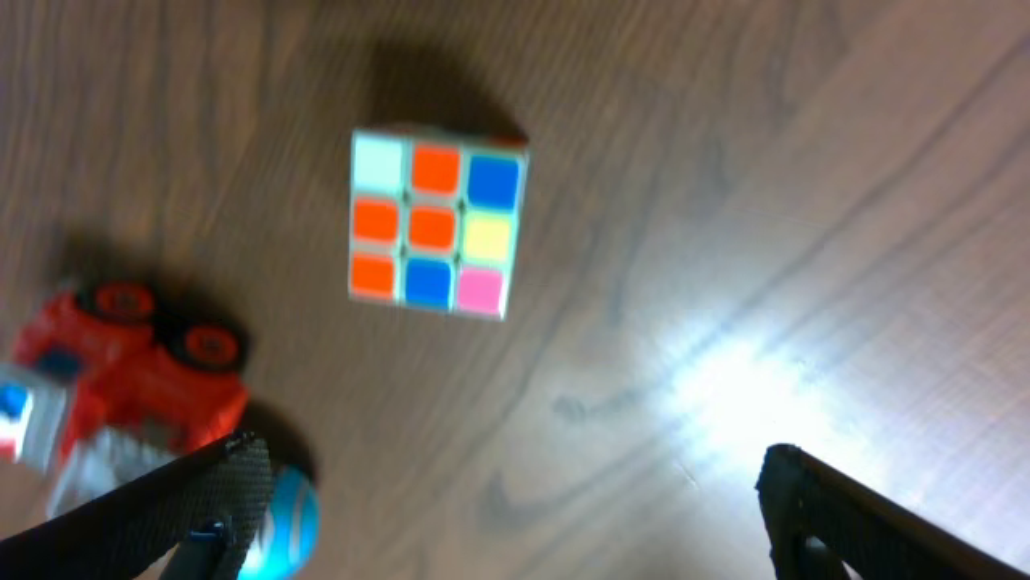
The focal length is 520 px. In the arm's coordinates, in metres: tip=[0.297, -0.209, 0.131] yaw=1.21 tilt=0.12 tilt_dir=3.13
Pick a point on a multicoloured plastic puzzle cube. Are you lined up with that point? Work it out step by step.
Multicoloured plastic puzzle cube: pixel (438, 184)
Going straight down, the gripper lands at: (525, 265)
Gap right in the image ≈ -0.028 m
Gap up in the image ≈ 0.042 m
Image right, in the arm's axes = (cos(yaw), sin(yaw)) = (cos(1.21), sin(1.21)) = (0.353, 0.936)
Image up, in the arm's axes = (-sin(yaw), cos(yaw)) = (-0.936, 0.353)
Move = gap right · image right + gap up · image up = -0.028 · (0.353, 0.936) + 0.042 · (-0.936, 0.353) = (-0.049, -0.011) m
New position = tip + move = (0.297, -0.209) + (-0.049, -0.011) = (0.248, -0.220) m
Length of the move = √((-0.049)² + (-0.011)²) = 0.050 m
Lined up (within 0.02 m)? 0.050 ≥ 0.02, so no
